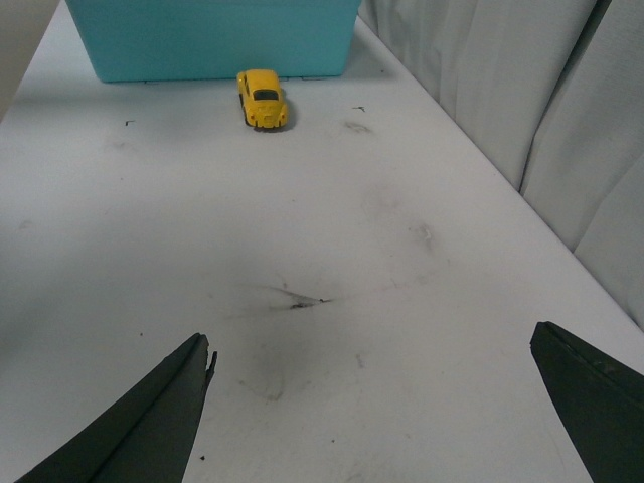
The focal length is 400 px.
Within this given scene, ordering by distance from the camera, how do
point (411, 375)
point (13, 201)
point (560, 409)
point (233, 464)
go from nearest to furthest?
1. point (560, 409)
2. point (233, 464)
3. point (411, 375)
4. point (13, 201)

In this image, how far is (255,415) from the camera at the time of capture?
0.762ft

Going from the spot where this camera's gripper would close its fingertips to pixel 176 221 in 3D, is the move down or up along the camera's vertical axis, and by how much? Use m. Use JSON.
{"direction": "up", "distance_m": 0.043}

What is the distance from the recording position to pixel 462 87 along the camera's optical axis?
18.06 inches

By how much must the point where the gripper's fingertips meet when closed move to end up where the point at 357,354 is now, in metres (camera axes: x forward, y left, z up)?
(0.168, -0.016, -0.050)

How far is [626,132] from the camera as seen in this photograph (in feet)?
0.92

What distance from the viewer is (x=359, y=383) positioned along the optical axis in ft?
0.83

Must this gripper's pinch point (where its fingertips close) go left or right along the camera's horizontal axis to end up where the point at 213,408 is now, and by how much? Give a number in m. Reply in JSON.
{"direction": "left", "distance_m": 0.071}

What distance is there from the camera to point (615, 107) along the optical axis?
0.28 meters

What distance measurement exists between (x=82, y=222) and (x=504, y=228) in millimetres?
369

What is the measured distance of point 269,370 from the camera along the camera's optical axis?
9.93 inches

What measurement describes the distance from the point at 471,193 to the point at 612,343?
0.588ft

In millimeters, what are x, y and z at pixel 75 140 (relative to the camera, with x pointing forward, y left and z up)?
(392, 243, 105)

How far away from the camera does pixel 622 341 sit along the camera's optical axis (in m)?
0.30

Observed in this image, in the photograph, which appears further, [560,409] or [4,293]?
[4,293]

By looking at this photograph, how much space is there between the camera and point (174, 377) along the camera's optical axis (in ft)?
0.28

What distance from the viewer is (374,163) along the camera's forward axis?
0.43 m

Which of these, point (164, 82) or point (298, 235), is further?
point (164, 82)

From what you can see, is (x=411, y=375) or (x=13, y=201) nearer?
(x=411, y=375)

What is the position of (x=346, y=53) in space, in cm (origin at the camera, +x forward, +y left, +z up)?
(53.3, -3.2, 25.8)

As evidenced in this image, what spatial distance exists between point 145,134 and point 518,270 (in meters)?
0.38

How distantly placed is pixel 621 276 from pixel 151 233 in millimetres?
372

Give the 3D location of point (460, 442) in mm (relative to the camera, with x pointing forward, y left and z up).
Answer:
(236, -82, -116)

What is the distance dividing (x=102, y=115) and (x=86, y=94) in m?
0.05

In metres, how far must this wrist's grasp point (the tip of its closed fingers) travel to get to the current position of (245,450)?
0.16

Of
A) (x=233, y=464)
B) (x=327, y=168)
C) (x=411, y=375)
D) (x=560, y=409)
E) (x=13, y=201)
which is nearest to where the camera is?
(x=560, y=409)

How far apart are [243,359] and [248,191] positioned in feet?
0.56
